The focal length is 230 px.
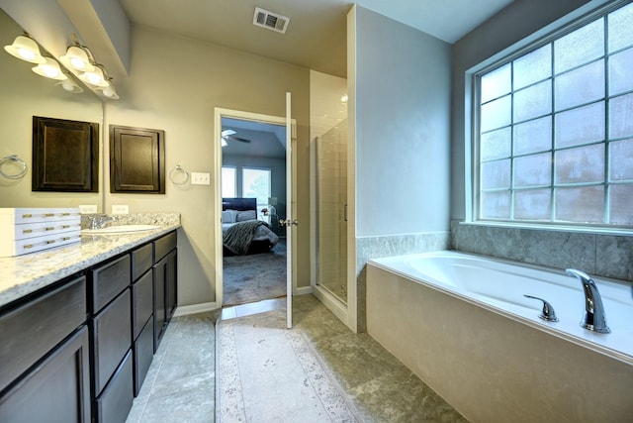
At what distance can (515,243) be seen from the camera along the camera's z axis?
1.84m

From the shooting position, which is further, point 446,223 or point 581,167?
point 446,223

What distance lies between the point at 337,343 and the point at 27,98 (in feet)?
8.10

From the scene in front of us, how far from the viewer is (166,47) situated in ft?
6.89

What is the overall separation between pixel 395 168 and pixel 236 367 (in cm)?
190

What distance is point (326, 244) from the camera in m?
2.64

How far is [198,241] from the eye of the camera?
7.29 ft

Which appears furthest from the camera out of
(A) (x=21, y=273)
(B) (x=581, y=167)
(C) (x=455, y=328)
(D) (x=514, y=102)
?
(D) (x=514, y=102)

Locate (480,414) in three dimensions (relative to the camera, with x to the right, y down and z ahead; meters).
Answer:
(0.76, 0.95, 1.06)

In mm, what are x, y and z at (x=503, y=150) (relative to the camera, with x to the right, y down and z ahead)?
(1692, -554, 2051)

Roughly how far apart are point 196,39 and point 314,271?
268cm

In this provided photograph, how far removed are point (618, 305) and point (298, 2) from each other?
9.07 ft

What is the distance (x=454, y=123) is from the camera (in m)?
2.26

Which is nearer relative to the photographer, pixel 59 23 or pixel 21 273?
pixel 21 273

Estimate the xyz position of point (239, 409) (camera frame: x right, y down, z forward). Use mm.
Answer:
(-393, 1013, 1164)

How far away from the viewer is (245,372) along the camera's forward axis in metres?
1.42

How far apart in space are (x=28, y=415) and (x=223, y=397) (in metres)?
0.88

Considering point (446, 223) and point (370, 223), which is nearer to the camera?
point (370, 223)

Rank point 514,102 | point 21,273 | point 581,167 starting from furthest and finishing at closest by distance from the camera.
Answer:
point 514,102 > point 581,167 > point 21,273

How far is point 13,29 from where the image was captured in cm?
117

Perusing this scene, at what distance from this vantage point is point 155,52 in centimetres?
206

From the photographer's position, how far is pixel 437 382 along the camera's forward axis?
1272 mm

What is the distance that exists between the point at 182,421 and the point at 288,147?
1828 millimetres
